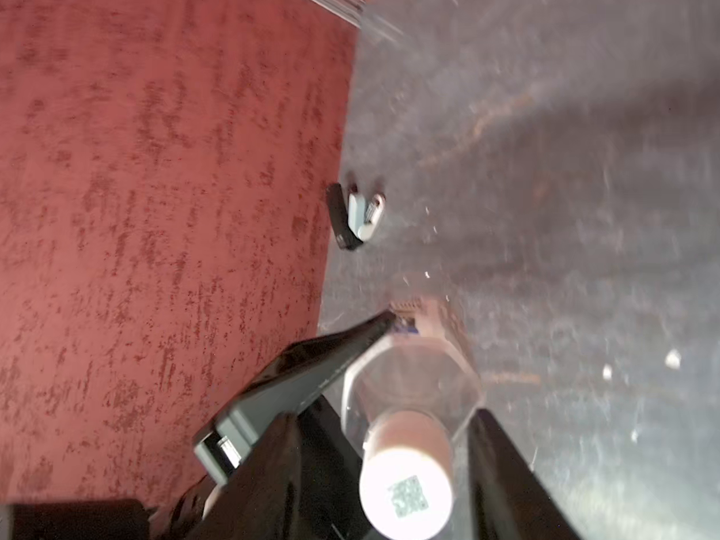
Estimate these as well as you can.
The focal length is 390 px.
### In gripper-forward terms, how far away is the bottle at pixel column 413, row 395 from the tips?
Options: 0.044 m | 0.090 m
0.044 m

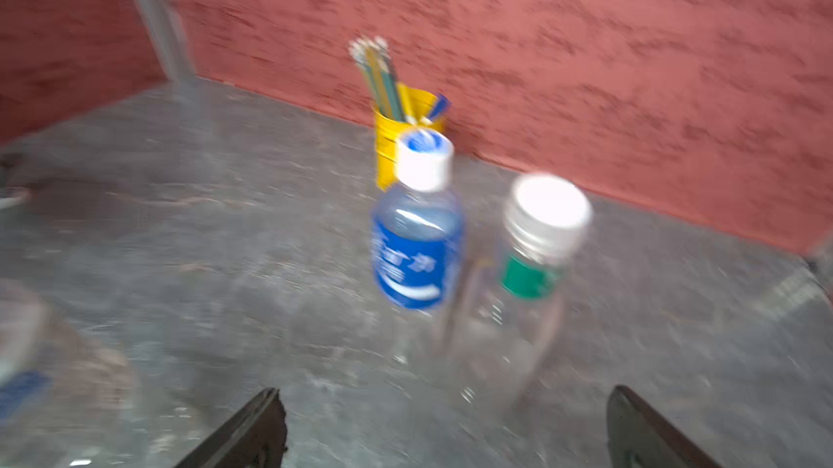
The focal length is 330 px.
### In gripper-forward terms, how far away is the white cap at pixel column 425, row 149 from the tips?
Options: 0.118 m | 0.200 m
0.118 m

